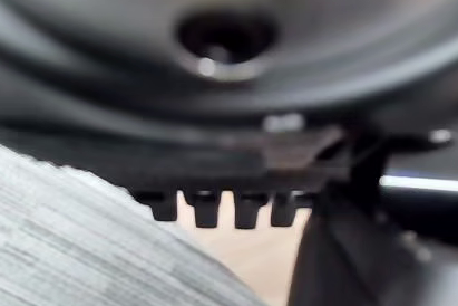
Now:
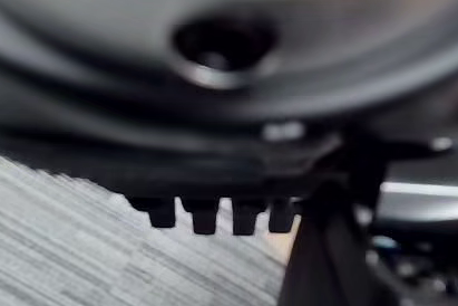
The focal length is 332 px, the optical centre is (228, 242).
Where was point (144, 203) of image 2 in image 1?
on the gripper
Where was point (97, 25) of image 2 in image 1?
moved
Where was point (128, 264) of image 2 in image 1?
[7, 244]
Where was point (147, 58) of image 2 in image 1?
moved
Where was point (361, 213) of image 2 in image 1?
moved
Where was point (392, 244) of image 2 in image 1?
moved
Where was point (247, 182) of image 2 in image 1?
on the gripper
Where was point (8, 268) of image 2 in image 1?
out of view
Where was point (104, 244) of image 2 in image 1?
out of view
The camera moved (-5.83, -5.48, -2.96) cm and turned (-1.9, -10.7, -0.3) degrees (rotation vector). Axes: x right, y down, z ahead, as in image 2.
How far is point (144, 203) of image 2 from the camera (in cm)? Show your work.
In image 1: it moves with the camera, so can't triangulate
Depth by eye ≈ 10.2 cm
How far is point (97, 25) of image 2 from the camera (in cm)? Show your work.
In image 1: it moved, so can't triangulate
Depth by eye ≈ 4.3 cm
